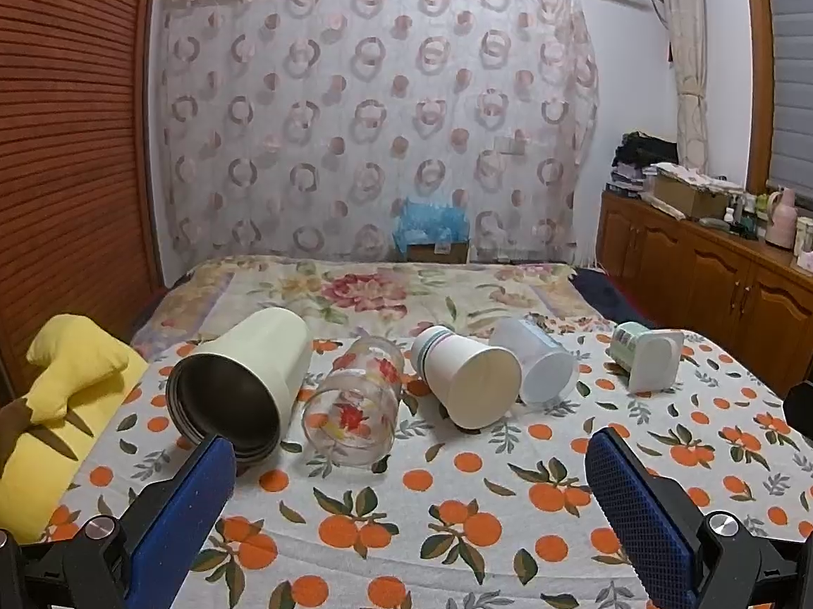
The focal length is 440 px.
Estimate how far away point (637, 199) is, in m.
1.983
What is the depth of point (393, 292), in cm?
133.0
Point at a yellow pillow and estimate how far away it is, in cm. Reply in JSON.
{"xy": [76, 353], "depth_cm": 46.5}
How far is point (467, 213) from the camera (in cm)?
222.1
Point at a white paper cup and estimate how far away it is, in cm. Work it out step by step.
Pixel: (475, 378)
Opposite edges: (435, 394), (499, 347)
Apparent size = √((499 - 435)² + (394 - 347)²) = 79 px
True size ≈ 6.2 cm
Depth = focal length × true size / apparent size = 440 × 6.2 / 79 = 34.5 cm
